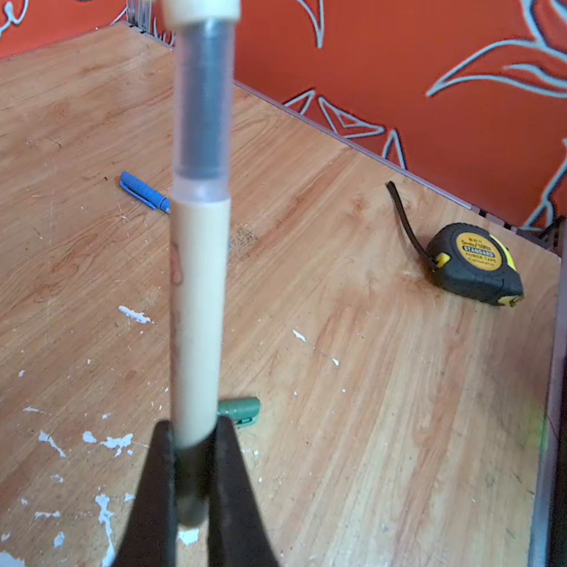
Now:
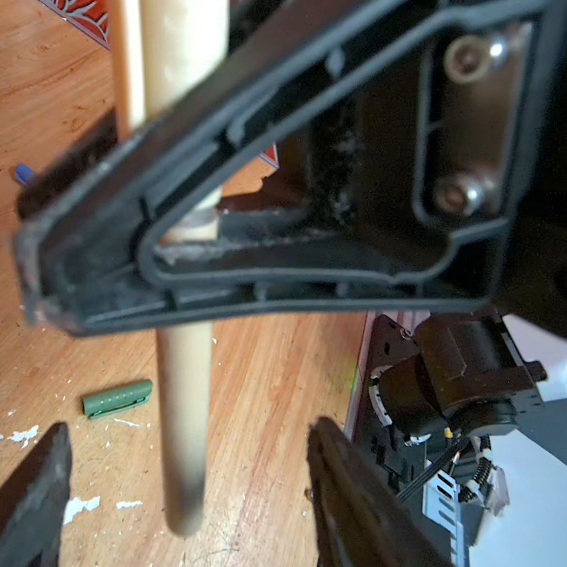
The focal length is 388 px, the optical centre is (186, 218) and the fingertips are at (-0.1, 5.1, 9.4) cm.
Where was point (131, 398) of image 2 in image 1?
[236, 417]
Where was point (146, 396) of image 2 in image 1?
[253, 417]
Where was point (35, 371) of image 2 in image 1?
[131, 374]
